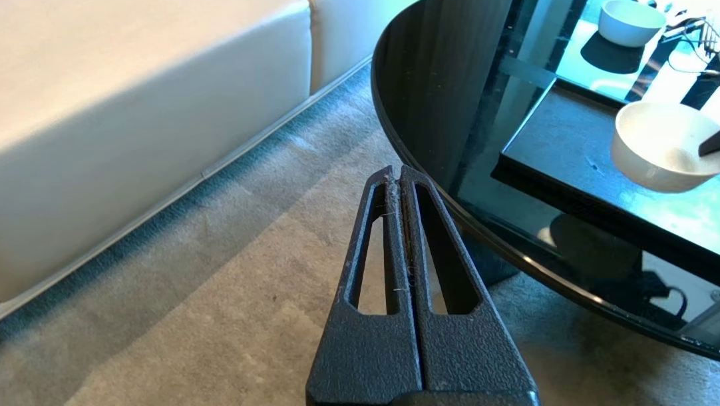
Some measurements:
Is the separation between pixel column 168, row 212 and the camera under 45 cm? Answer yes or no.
No.

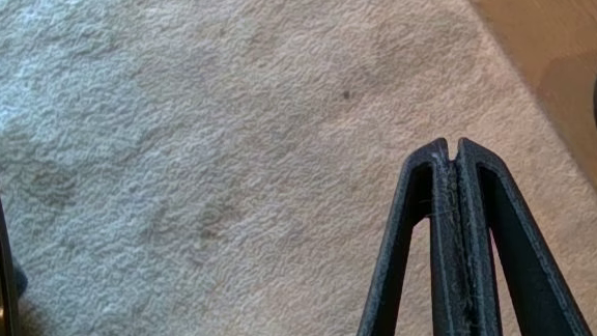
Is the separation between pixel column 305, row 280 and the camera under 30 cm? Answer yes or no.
No.

